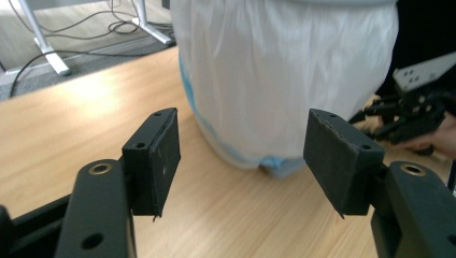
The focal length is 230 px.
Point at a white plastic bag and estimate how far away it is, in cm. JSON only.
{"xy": [279, 75], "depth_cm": 19.7}
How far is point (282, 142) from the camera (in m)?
0.249
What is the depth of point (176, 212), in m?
0.291
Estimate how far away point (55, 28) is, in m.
1.753
